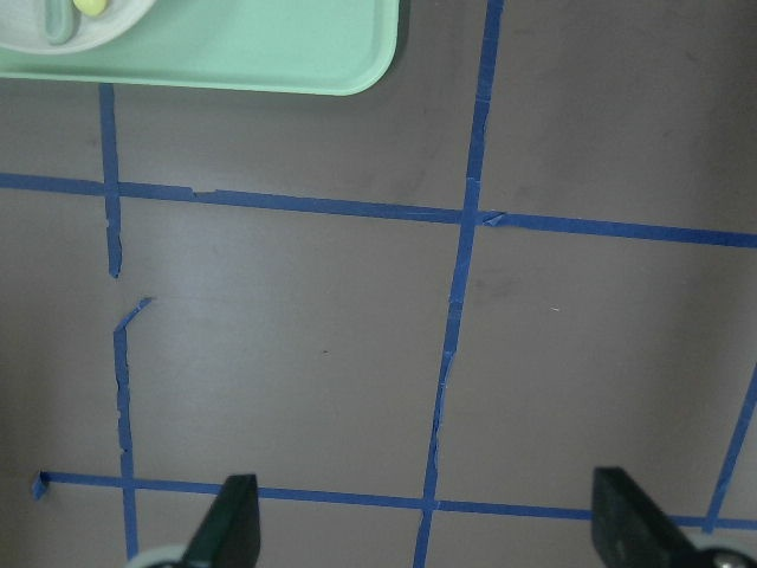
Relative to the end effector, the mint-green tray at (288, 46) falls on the left.
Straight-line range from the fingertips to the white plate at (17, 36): 367 millimeters.
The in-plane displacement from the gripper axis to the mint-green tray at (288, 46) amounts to 72 millimeters to the left and 187 millimeters up.
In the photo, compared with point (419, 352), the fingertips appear lower.
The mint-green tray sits 343 millimeters from the camera.
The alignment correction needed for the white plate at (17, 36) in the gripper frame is 241 millimeters to the left and 194 millimeters up.
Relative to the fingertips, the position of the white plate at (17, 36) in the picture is higher.
